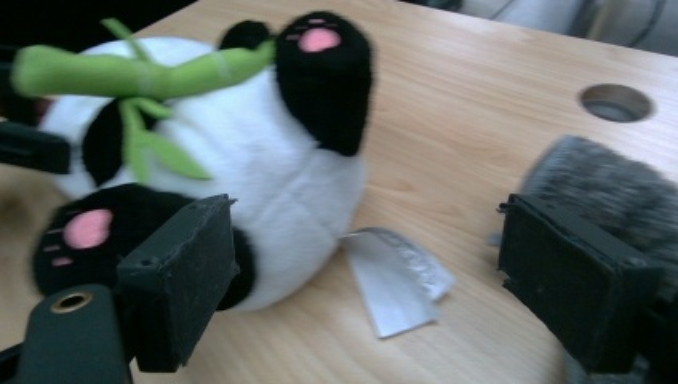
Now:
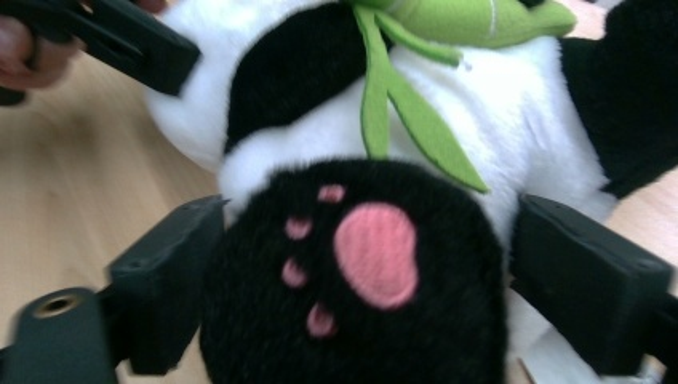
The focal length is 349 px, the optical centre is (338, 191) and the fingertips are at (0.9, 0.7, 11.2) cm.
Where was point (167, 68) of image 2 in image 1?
[54, 157]
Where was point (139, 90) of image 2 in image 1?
[46, 175]
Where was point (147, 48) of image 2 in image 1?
[38, 148]
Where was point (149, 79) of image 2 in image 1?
[48, 167]
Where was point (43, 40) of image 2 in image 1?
out of view
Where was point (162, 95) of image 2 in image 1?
[61, 175]
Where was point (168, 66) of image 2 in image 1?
[54, 156]
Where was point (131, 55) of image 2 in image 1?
[24, 156]
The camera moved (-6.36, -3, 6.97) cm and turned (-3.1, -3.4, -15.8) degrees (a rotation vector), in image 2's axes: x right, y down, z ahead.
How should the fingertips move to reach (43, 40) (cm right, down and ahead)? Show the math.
Match in image 1: out of view, so can't triangulate
Depth ≈ 14.3 cm
Right of the camera = (x − centre x) × depth / focal length = (43 − 338) × 14.3 / 349 = -12.1 cm
Down from the camera = (y − centre y) × depth / focal length = (40 − 191) × 14.3 / 349 = -6.2 cm
Offset = (right, down, depth) − fingertips = (-12.1, -6.2, 14.3) − (0.9, 0.7, 11.2) = (-13.0, -6.9, 3.1) cm
If I closed now, would that point be between the fingertips? no
